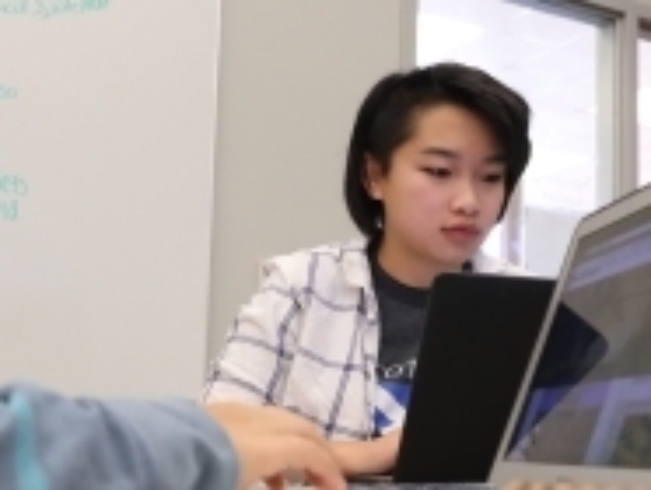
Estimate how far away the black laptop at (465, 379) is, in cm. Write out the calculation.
Endpoints: (496, 275), (450, 482)
Actual size ≈ 17.3 cm
Apparent size = √((496 - 450)² + (482 - 275)²) = 212 px
Focal length ≈ 1260 px
Distance from the camera = focal length · actual size / apparent size = 1260 · 17.3 / 212 = 102.8 cm
